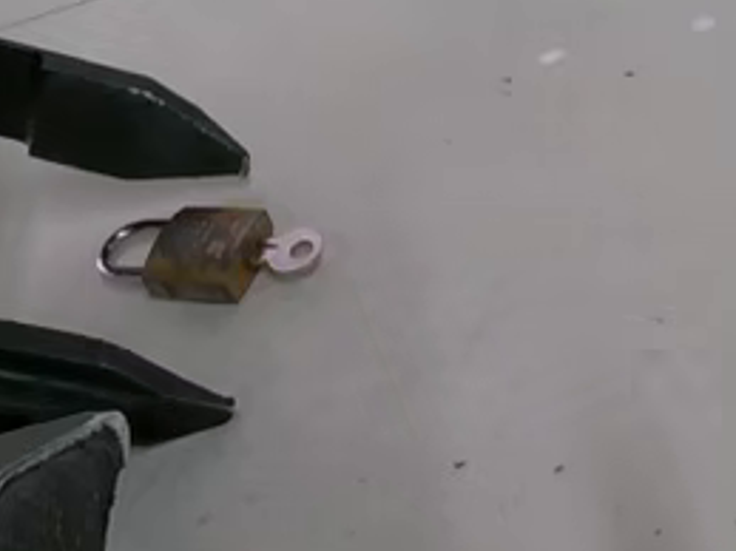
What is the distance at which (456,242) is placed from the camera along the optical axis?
243 mm

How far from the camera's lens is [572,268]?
0.227 meters

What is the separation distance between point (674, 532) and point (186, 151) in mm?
150

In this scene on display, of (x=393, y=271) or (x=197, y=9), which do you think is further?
(x=197, y=9)

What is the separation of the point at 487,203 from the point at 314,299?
43 millimetres

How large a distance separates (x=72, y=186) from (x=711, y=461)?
0.181 metres

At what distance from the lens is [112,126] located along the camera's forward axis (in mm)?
271

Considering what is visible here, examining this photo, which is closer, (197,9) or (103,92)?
(103,92)

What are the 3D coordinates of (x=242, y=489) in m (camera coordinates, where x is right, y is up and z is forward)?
(-0.024, -0.041, 0.211)

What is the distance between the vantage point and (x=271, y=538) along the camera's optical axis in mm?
201

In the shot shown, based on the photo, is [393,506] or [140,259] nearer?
[393,506]

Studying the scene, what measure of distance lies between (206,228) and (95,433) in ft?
0.536

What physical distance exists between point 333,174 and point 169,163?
40 millimetres

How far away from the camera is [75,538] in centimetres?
8.7

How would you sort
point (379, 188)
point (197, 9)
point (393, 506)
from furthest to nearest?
point (197, 9) → point (379, 188) → point (393, 506)

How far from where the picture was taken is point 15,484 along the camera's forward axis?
0.257 ft

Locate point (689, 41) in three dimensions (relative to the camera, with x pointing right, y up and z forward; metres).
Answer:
(0.074, 0.054, 0.267)

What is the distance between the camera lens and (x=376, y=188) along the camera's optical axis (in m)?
0.262

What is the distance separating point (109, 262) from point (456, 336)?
9.1cm

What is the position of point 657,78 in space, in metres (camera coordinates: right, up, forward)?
(0.065, 0.044, 0.260)

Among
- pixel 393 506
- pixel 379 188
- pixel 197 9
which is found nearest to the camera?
pixel 393 506

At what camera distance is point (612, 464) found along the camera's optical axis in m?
0.193

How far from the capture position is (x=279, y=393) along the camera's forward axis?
226 millimetres
